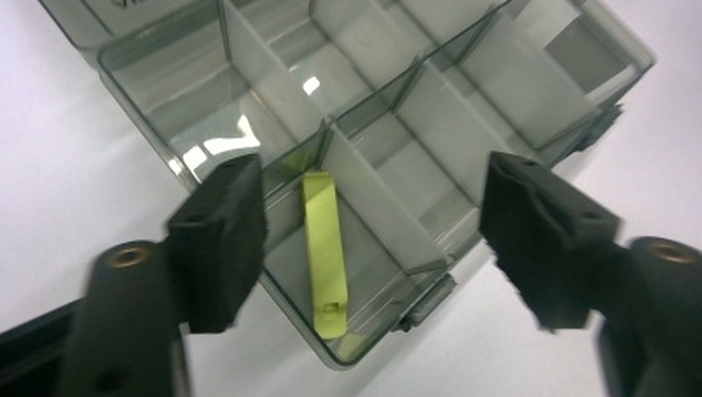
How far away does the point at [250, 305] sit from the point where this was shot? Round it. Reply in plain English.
The point at [250, 305] lies at roughly 0.15 m from the camera.
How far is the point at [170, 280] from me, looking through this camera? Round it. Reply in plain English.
The z-distance from the camera to the point at [170, 280] is 0.07 m.
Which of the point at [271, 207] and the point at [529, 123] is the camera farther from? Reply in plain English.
Of the point at [271, 207] and the point at [529, 123], the one with the larger depth is the point at [529, 123].
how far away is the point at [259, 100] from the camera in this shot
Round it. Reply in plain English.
The camera sees the point at [259, 100] at a depth of 0.17 m.
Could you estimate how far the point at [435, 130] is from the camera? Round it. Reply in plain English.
The camera depth at the point at [435, 130] is 0.17 m.
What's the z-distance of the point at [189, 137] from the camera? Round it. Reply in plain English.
Relative to the camera, the point at [189, 137] sits at a depth of 0.16 m.
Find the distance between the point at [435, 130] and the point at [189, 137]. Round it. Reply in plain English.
The point at [435, 130] and the point at [189, 137] sit about 0.11 m from each other.
